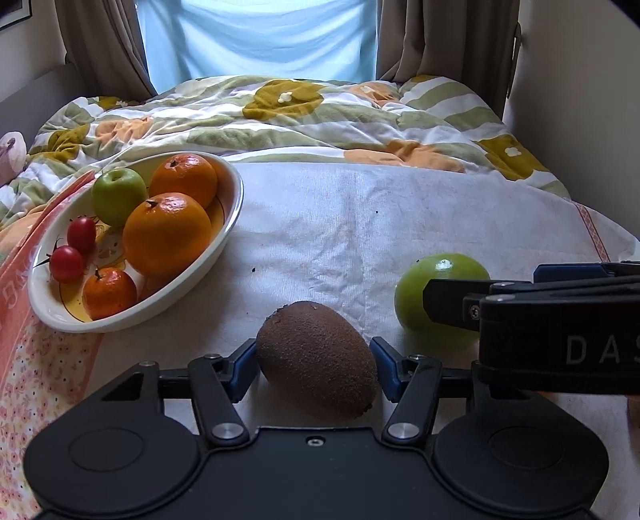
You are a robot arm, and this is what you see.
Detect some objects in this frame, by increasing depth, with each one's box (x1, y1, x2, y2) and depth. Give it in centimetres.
green apple: [394, 253, 490, 334], 14.8 cm
orange fruit: [82, 268, 137, 320], 15.1 cm
orange fruit: [122, 193, 212, 280], 16.0 cm
red cherry tomato: [48, 245, 85, 283], 17.6 cm
green apple: [92, 168, 148, 227], 19.7 cm
red cherry tomato: [67, 216, 96, 255], 19.7 cm
orange fruit: [148, 154, 218, 208], 20.5 cm

